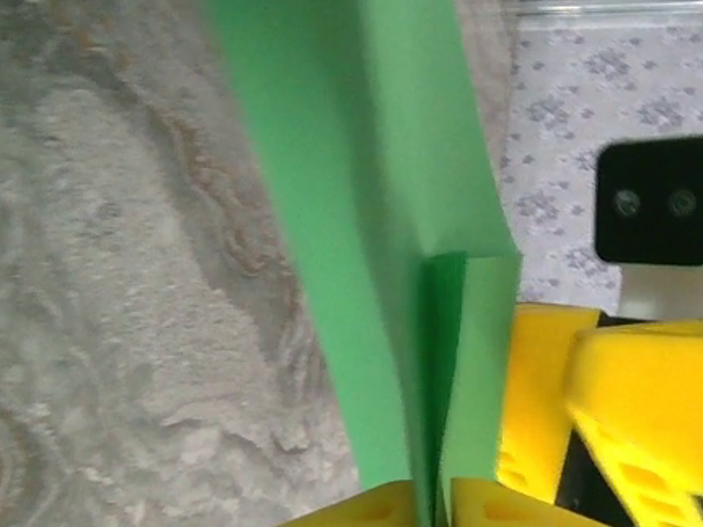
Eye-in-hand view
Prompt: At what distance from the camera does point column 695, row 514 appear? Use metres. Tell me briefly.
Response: 0.124 m, roughly.

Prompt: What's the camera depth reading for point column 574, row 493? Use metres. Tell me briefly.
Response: 0.175 m.

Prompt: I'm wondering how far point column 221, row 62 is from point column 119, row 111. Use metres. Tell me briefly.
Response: Just about 0.057 m.

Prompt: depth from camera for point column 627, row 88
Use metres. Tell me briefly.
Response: Point column 627, row 88 sits about 0.706 m away.

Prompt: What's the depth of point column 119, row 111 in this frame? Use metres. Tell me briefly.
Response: It's roughly 0.222 m from the lens.

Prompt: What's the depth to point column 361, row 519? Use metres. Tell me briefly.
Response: The depth is 0.076 m.

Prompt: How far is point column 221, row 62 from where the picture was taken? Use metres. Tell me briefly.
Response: Approximately 0.264 m.

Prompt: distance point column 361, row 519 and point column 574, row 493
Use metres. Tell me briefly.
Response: Around 0.122 m, point to point.

